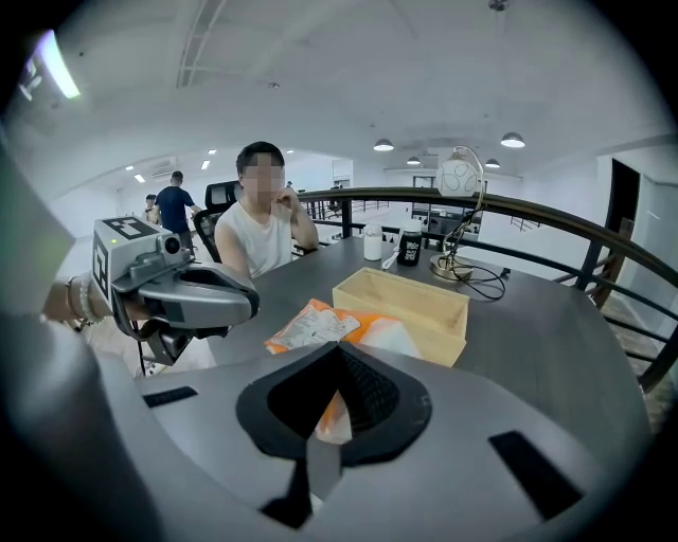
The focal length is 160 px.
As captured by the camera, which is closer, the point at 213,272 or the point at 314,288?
the point at 213,272

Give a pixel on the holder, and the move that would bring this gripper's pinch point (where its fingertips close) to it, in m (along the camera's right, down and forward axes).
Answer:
[403, 309], offset (0.148, 0.042, 0.226)

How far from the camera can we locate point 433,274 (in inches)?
18.74

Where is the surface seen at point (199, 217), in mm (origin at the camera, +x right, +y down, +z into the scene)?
(-812, -287, 741)

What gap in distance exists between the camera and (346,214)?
41.30 inches

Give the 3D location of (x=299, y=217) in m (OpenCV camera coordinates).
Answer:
(-0.195, -0.243, 0.761)

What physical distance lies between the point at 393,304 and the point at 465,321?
6.25 inches

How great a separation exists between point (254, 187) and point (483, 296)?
2.866 feet

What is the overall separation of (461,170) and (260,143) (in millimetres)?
712

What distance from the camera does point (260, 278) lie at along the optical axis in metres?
0.51

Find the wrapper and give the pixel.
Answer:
(317, 326)

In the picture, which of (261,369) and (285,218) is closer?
(261,369)

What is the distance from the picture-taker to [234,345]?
267 millimetres

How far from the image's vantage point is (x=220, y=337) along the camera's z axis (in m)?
0.28

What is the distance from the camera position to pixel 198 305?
0.09m

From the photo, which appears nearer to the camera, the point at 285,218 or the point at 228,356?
the point at 228,356

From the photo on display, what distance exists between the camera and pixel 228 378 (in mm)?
50

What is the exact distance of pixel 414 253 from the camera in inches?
20.26

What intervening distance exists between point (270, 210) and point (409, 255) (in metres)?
0.65
